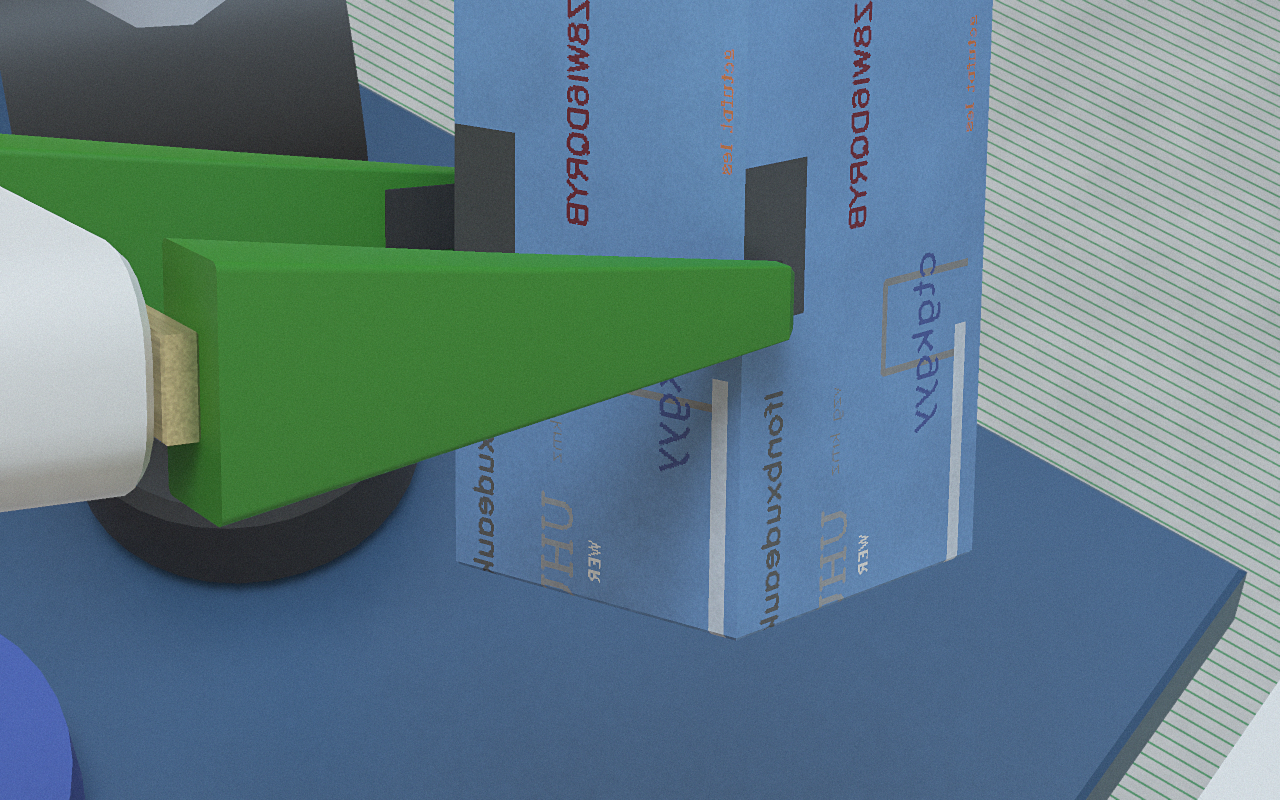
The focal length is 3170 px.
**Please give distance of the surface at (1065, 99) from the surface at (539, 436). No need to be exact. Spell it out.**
One hundred sixty-nine centimetres.

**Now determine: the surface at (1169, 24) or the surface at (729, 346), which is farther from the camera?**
The surface at (1169, 24).

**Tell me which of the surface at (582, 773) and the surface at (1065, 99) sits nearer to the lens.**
The surface at (582, 773).

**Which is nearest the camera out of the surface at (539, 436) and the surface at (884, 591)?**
The surface at (539, 436).

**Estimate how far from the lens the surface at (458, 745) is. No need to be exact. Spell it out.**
Eighty-four centimetres.

